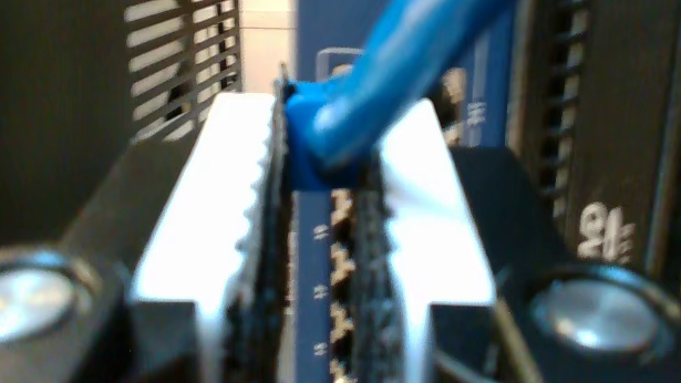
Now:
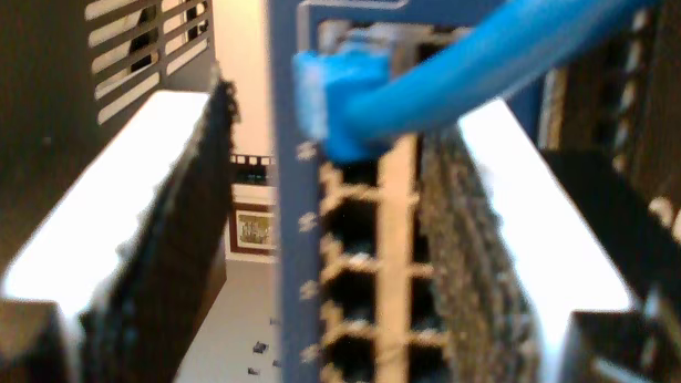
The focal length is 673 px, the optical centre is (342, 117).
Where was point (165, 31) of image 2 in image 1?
[198, 81]
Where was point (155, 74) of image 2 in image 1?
[189, 121]
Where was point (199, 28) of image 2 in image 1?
[230, 78]
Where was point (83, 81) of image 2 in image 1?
[127, 126]
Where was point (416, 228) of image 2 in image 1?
hidden
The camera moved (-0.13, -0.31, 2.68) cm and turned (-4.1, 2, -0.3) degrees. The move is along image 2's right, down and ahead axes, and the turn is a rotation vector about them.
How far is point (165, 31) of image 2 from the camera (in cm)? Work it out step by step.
Match in image 1: (198, 81)
Lens distortion: small
Corrected for the turn = (198, 81) rotated by (4.1, -2, 0.3) degrees = (173, 31)
Shift in x = 173 - 165 = 8 px, too small to triangulate
Depth ≈ 43.4 cm
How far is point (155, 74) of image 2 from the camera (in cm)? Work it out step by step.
Match in image 1: (189, 121)
Lens distortion: small
Corrected for the turn = (189, 121) rotated by (4.1, -2, 0.3) degrees = (164, 72)
Shift in x = 164 - 155 = 9 px, too small to triangulate
Depth ≈ 42.9 cm
